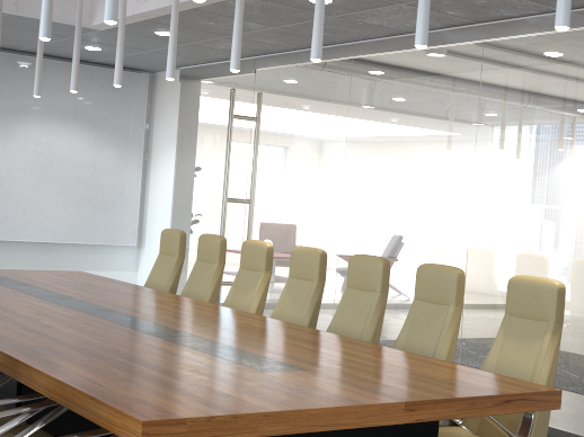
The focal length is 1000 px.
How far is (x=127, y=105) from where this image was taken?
14431 millimetres

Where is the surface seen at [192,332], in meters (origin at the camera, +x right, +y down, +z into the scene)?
(-0.61, 0.71, 6.26)

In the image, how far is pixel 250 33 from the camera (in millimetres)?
10603

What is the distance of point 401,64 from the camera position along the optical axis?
9916 millimetres

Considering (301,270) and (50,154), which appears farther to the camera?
(50,154)

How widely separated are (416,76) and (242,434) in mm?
6321

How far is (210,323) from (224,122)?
6408mm

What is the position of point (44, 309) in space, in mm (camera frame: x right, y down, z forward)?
(-1679, 620, 6985)

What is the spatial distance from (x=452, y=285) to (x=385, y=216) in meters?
3.51

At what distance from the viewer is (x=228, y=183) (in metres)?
12.4

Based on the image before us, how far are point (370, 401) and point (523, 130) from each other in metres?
4.68

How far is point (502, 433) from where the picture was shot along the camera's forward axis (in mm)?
5608

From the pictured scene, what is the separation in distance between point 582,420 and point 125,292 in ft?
12.8

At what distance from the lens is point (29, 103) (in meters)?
13.7

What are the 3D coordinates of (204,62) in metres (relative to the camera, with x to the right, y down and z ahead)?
(-1.13, -2.04, 13.21)

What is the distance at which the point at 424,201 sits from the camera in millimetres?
9516

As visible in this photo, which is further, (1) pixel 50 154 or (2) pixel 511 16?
(1) pixel 50 154

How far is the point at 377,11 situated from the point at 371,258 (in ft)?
8.72

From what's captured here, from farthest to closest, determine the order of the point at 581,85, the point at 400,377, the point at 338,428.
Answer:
the point at 581,85, the point at 400,377, the point at 338,428

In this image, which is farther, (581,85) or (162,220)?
(162,220)

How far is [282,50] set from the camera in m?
11.6

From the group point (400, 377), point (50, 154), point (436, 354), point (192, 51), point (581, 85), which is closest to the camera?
point (400, 377)

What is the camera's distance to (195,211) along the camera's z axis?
13.4 meters
